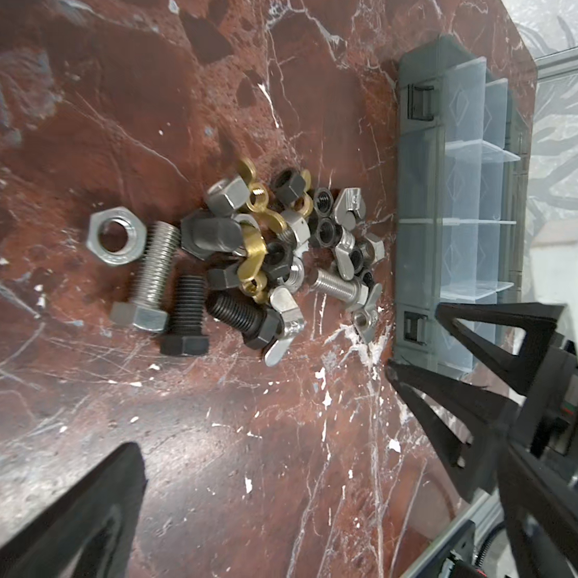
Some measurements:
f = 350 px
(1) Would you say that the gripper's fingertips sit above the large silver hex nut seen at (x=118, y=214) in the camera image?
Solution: no
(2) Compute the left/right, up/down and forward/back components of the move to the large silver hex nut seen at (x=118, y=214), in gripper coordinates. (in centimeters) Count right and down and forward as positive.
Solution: [-9.3, -3.5, 9.0]
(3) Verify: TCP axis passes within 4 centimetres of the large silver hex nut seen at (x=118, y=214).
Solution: no
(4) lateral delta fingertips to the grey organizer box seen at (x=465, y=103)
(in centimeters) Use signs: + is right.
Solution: 13.6
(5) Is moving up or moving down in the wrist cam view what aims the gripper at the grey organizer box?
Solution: up
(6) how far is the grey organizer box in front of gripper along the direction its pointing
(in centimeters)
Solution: 29.7
